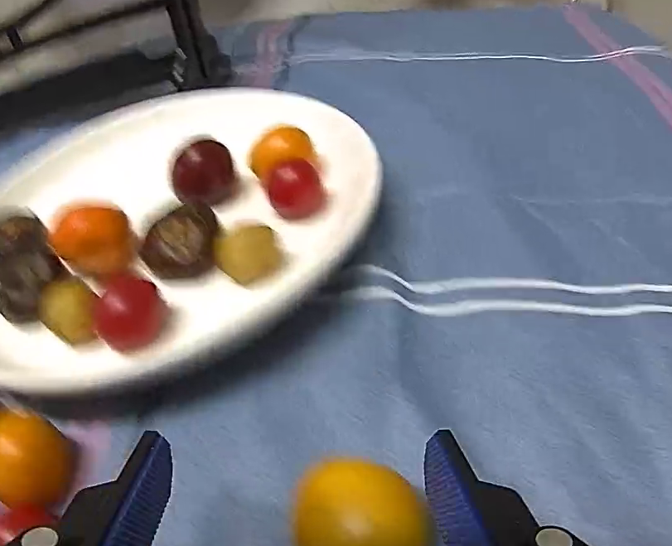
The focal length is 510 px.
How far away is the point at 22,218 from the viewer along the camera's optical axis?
25.7 cm

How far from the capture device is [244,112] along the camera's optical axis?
33.0 cm

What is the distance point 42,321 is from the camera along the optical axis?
8.68 inches

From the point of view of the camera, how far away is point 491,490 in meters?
0.090

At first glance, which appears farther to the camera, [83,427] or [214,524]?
[83,427]

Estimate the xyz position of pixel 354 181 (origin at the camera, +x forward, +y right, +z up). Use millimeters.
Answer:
(253, 9, 46)

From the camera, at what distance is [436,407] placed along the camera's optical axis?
0.173 m

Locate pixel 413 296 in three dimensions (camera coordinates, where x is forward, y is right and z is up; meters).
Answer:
(0.214, 0.033, -0.010)

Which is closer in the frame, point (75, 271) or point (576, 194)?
point (75, 271)

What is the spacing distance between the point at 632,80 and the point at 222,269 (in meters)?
0.363

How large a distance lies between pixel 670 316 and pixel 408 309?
117mm

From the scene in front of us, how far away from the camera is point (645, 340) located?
0.179m

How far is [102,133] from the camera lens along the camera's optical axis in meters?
0.333

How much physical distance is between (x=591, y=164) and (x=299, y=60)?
29.6 cm

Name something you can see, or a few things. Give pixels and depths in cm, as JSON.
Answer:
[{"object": "yellow fruit", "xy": [360, 524], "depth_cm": 11.7}, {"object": "blue tablecloth", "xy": [587, 410], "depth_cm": 16.2}]

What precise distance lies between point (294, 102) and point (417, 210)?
11.6 centimetres

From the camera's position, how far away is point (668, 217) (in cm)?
23.0

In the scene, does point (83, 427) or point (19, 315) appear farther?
point (19, 315)
